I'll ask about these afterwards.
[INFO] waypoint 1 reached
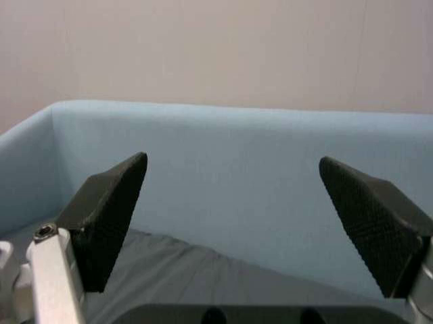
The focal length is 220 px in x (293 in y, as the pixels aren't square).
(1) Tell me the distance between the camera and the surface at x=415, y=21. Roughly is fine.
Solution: Roughly 21 inches.
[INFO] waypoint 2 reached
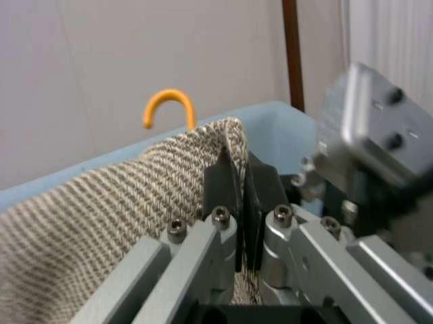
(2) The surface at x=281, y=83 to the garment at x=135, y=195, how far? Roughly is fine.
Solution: 33 inches
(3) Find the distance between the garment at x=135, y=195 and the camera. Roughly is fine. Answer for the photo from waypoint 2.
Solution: It's roughly 6 inches from the lens.
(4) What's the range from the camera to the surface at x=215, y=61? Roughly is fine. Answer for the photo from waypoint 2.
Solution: Roughly 30 inches from the viewpoint.
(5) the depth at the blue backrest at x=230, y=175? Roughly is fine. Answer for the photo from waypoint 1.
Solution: That's 22 inches.
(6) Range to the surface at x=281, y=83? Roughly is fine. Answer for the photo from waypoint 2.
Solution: Estimated at 35 inches.
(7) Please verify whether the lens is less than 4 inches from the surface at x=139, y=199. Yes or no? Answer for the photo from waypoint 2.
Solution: no
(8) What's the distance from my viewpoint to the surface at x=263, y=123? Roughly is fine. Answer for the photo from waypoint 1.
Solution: Somewhere near 20 inches.
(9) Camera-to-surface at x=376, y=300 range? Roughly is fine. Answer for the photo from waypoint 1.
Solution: The surface at x=376, y=300 sits about 21 inches away.
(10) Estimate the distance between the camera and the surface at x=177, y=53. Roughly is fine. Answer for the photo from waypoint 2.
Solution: About 28 inches.
